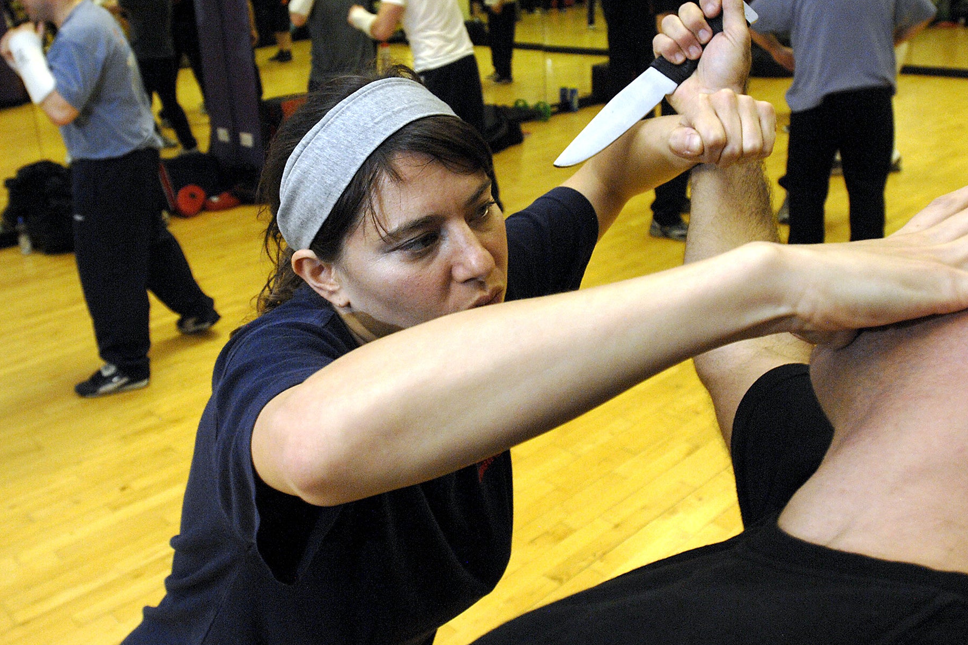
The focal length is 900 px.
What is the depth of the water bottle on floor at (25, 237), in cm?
543.8
